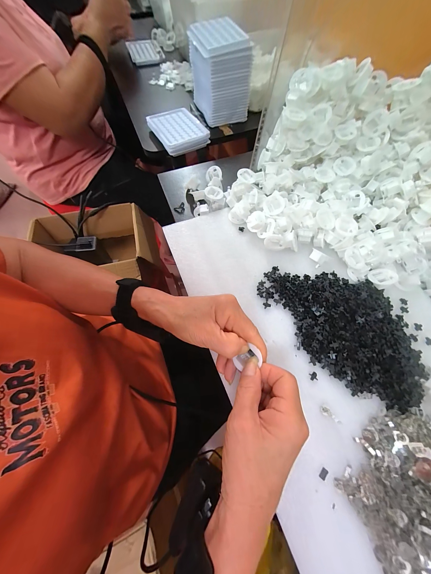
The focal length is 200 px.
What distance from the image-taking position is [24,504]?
0.138 metres

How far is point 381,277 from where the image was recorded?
0.917 feet

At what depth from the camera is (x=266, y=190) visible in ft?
1.120

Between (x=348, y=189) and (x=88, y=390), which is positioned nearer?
(x=88, y=390)

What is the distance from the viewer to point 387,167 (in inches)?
12.43

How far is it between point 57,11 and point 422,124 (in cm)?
97.6

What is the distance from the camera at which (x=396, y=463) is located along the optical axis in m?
0.200

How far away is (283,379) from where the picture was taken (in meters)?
0.188

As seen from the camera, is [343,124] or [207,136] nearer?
[343,124]

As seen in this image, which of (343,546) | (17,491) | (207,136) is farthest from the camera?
(207,136)

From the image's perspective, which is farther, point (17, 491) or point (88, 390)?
point (88, 390)

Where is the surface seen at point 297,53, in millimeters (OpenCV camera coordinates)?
(132, -376, 319)

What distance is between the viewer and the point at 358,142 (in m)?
0.326

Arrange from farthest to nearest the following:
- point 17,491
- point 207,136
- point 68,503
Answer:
1. point 207,136
2. point 68,503
3. point 17,491

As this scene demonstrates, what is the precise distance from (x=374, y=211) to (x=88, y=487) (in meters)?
0.489

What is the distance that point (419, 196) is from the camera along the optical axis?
29.9 centimetres

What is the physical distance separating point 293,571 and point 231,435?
2.707ft

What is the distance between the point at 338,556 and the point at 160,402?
0.252 m

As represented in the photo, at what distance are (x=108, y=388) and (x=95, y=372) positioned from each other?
0.029 m

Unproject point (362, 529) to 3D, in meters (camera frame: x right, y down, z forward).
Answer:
(0.139, 0.229, 0.187)

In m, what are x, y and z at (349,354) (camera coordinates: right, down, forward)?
(0.161, 0.081, 0.237)

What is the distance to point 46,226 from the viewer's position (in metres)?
0.580

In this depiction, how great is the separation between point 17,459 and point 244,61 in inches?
25.09
